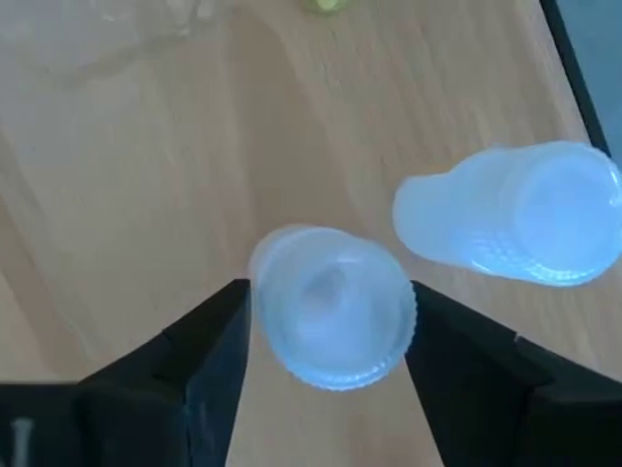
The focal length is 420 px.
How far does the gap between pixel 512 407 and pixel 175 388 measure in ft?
0.16

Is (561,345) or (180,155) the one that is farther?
(561,345)

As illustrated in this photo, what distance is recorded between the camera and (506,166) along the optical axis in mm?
97

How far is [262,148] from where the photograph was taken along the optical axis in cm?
13.7

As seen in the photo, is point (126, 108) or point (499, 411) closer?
point (499, 411)

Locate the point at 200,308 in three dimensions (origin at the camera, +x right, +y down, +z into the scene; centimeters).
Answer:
(-2.3, 1.5, 8.5)

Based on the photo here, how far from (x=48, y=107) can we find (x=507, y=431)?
5.73 inches

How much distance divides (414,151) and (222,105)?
6.6 cm

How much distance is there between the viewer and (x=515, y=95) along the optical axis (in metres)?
0.15

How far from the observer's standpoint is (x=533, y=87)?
150 millimetres

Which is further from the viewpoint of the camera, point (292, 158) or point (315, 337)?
point (292, 158)

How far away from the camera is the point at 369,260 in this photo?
9.6 centimetres

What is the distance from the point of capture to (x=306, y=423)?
0.469 ft

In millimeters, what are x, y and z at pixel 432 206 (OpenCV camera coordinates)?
(34, -8, 121)

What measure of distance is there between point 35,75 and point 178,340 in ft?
0.35

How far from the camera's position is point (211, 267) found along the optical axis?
136 mm

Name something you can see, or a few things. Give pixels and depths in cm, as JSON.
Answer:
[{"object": "shelf board", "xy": [66, 195], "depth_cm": 12.8}, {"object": "white bottle", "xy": [331, 305], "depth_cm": 9.2}]

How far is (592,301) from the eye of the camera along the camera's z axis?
157 millimetres
